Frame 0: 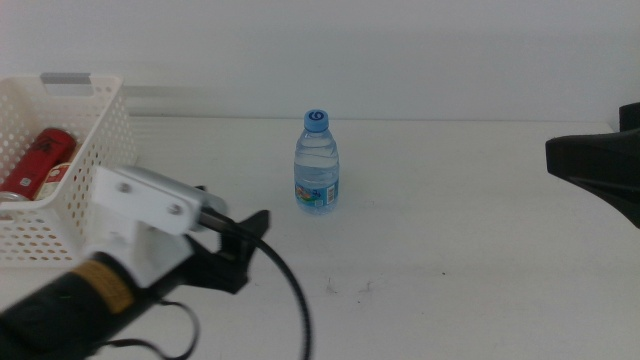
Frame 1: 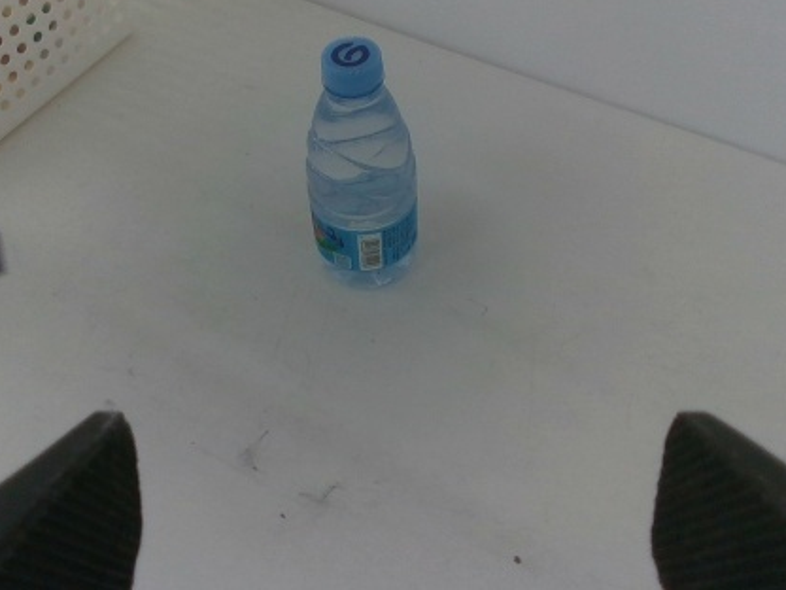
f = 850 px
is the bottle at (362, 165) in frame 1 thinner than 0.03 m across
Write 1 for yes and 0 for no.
0

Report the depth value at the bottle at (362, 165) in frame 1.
0.458 m.

